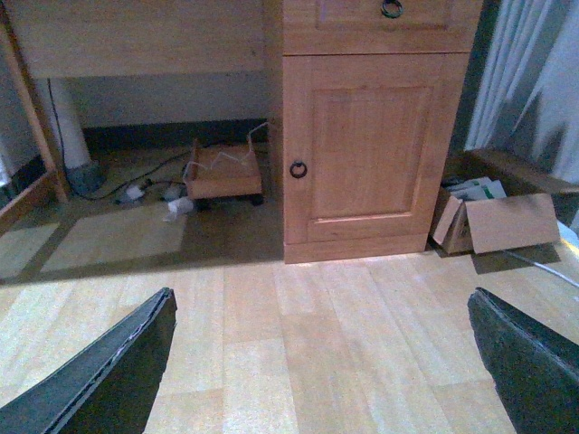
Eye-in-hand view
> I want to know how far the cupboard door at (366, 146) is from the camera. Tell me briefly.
0.86 meters, roughly.
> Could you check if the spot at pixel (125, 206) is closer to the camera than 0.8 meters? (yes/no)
no
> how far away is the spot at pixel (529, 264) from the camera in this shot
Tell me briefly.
Close to 0.97 meters.
